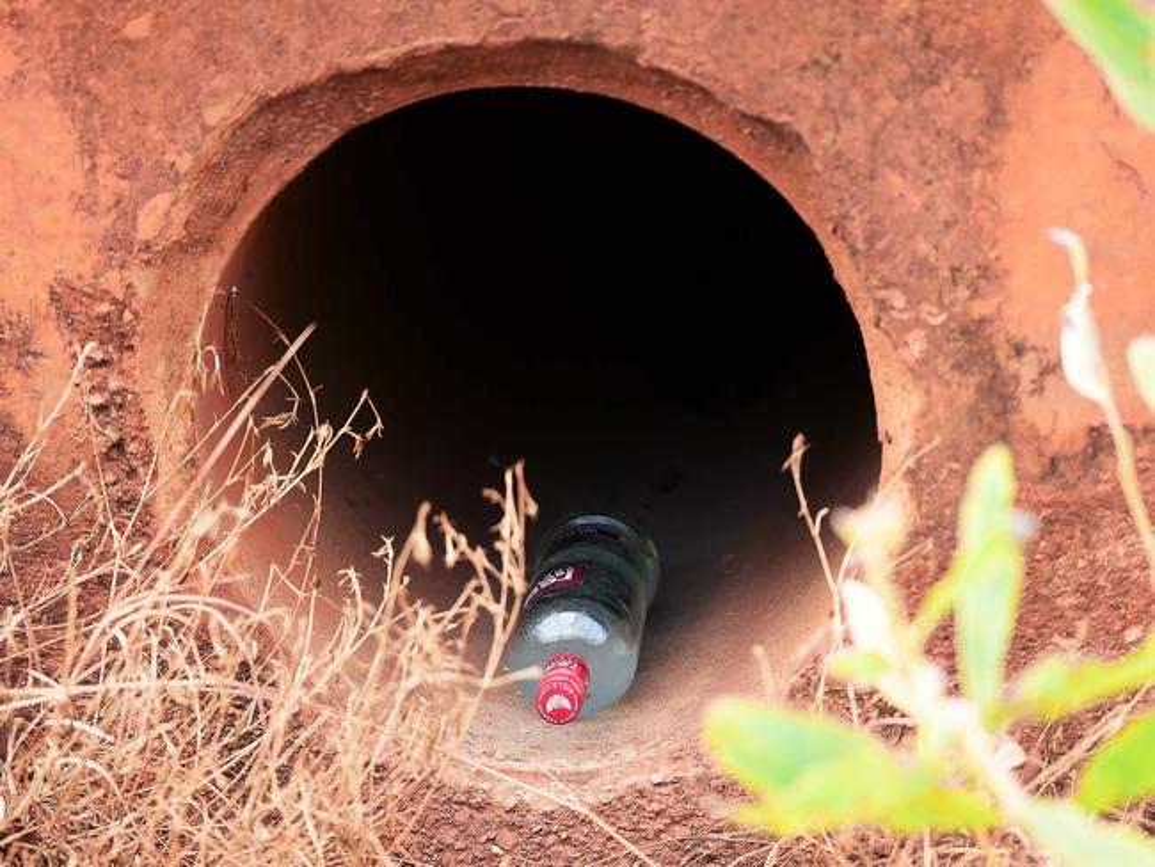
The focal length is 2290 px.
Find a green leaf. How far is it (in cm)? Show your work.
Location: (830, 773)
Opposite edges: (706, 738), (994, 823)
Span in pixels = sqrt((994 - 706)**2 + (823 - 738)**2) = 300 px
Real span ~ 9.8 cm
Depth = focal length * real span / span in pixels = 2290 * 9.8 / 300 = 74.8 cm
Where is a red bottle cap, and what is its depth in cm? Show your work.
Location: (562, 688)
Opposite edges: (553, 723), (573, 654)
Span in pixels = sqrt((573 - 553)**2 + (723 - 654)**2) = 72 px
Real span ~ 4.4 cm
Depth = focal length * real span / span in pixels = 2290 * 4.4 / 72 = 139.9 cm
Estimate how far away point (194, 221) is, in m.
1.326
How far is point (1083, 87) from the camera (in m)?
1.270
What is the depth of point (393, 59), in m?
1.288
